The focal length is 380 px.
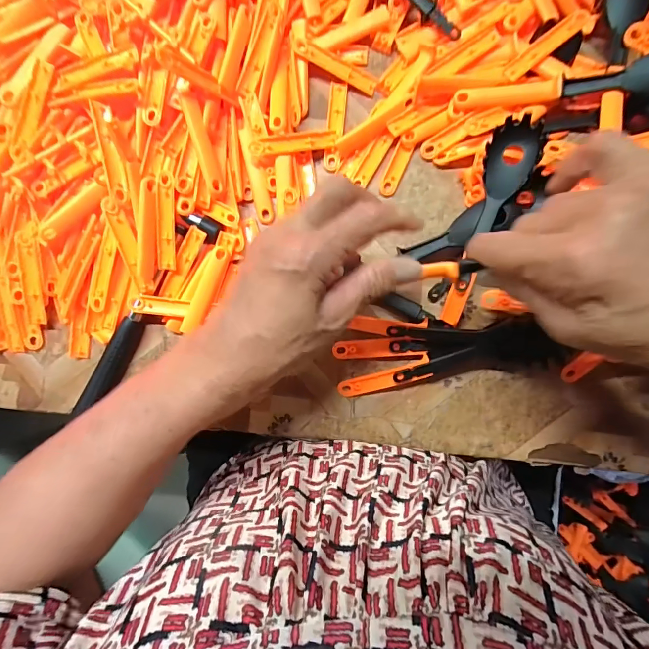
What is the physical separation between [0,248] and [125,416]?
0.22 meters

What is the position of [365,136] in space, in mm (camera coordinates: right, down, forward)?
(34, -157, 319)

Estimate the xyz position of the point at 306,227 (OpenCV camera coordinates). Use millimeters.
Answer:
(-9, -52, 206)

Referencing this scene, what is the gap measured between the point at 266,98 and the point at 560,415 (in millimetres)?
353

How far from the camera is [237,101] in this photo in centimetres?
31.1

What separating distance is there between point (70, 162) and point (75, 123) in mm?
30

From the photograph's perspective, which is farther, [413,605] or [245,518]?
[245,518]

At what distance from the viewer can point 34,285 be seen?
1.041 feet

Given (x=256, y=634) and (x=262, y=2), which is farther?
(x=262, y=2)

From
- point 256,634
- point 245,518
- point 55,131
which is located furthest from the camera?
point 55,131

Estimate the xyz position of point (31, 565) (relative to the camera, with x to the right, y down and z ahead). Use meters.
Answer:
(-0.161, 0.133, 0.211)

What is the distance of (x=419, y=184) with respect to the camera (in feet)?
1.06

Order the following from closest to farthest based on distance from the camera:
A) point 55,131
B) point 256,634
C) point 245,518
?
point 256,634 → point 245,518 → point 55,131

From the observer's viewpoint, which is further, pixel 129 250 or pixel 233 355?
pixel 129 250

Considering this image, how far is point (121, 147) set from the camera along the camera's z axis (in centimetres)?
28.5

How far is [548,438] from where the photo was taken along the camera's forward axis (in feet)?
1.02

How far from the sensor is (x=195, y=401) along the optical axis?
0.676 feet

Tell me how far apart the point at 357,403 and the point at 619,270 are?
0.20m

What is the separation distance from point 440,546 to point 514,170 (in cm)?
25.4

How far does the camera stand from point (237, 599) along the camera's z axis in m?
0.18

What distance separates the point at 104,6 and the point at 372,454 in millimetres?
387

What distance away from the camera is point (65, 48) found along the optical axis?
28.9 cm

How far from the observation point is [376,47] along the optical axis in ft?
1.07
